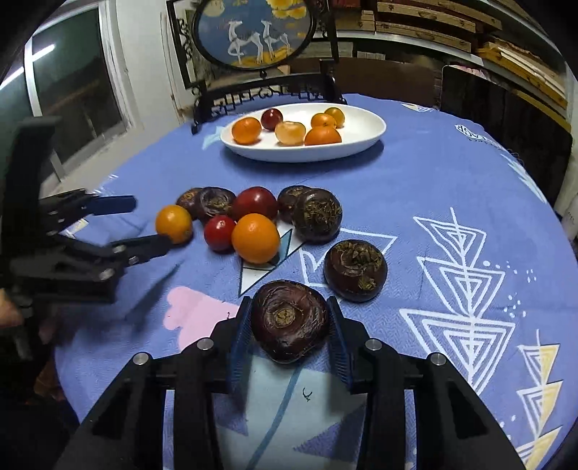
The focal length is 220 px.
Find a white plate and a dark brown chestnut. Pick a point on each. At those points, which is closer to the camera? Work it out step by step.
White plate: pixel (362, 129), depth ≈ 31.7 cm
Dark brown chestnut: pixel (289, 313), depth ≈ 10.7 cm
Comparison: 10.7 < 31.7
Closer: dark brown chestnut
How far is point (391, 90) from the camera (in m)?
0.894
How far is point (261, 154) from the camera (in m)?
0.245
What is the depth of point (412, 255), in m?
0.160
